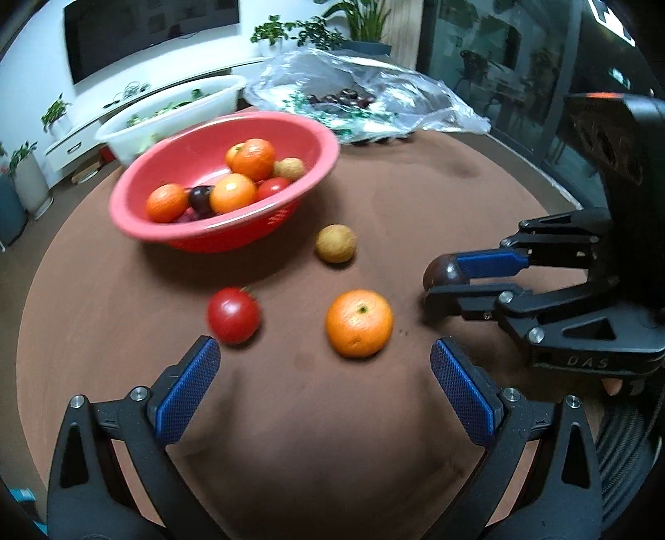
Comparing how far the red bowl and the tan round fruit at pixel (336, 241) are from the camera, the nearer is the tan round fruit.
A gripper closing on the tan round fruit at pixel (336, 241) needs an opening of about 0.028 meters.
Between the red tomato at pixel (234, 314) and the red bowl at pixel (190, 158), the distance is 0.199 meters.
